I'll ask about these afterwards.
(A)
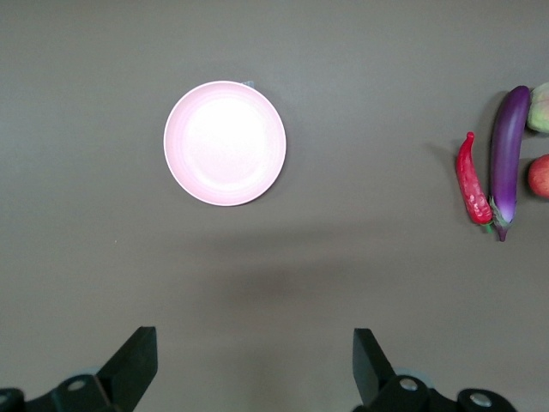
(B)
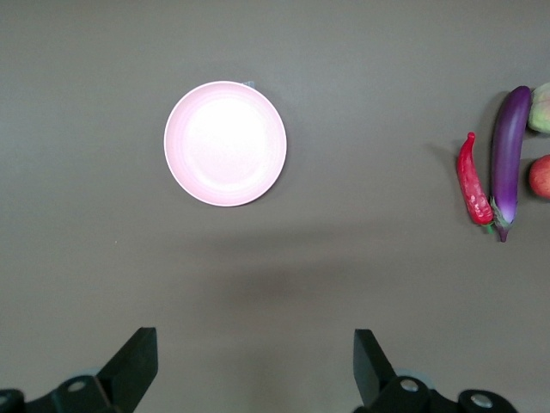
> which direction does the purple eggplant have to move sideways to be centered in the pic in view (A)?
left
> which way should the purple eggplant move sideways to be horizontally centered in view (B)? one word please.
left
